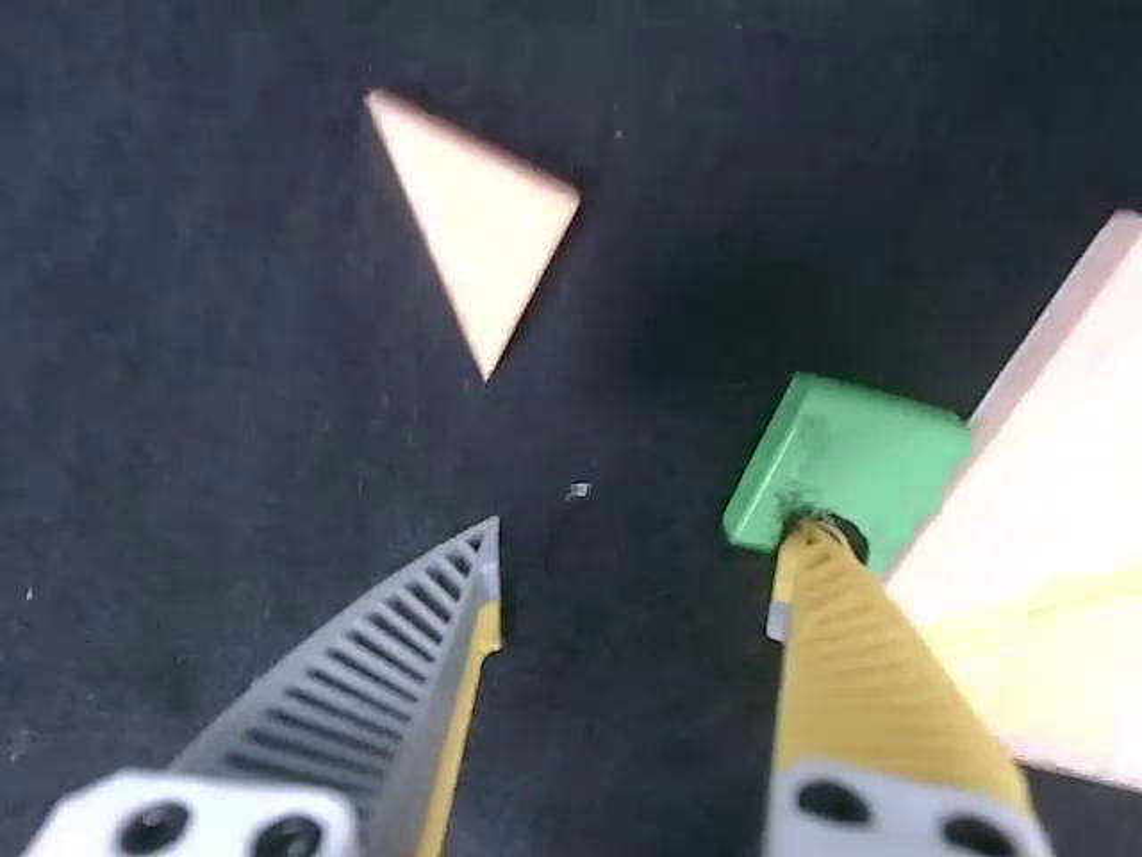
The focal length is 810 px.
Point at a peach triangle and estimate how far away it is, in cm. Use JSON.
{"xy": [479, 215], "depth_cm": 12.6}
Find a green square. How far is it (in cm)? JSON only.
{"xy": [855, 461], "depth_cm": 14.3}
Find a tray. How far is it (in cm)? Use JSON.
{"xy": [1071, 502], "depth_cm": 15.4}
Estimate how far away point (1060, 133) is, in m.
0.13
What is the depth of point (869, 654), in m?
0.10
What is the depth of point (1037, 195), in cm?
13.2
